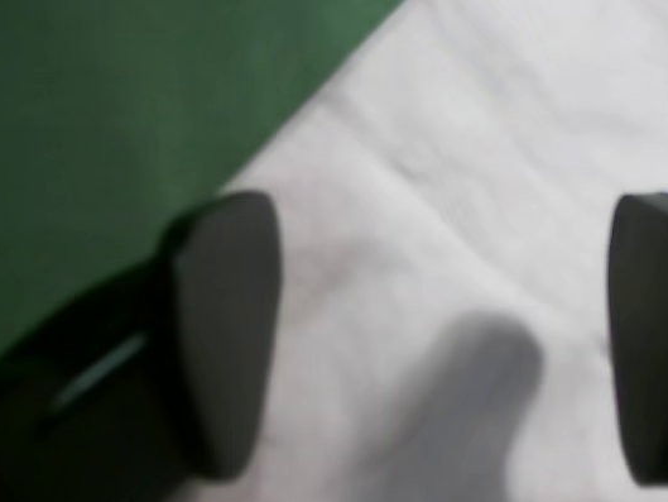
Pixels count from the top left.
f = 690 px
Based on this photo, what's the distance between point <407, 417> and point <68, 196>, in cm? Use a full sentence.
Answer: The estimated distance from point <68, 196> to point <407, 417> is 7.5 cm.
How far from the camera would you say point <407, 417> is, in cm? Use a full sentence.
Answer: Seen from the camera, point <407, 417> lies at a depth of 13.3 cm.
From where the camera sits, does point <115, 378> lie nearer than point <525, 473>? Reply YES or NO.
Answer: YES
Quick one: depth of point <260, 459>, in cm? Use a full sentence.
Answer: Along the camera's viewing axis, point <260, 459> is 12.8 cm out.
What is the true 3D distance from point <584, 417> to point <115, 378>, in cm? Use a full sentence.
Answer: Measured point to point, point <584, 417> and point <115, 378> are 9.9 cm apart.
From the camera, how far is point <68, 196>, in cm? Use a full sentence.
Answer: The z-distance from the camera to point <68, 196> is 13.6 cm.
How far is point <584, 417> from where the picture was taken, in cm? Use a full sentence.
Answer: The range from the camera to point <584, 417> is 13.7 cm.
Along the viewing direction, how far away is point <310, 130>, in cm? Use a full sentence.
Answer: Point <310, 130> sits 14.5 cm from the camera.
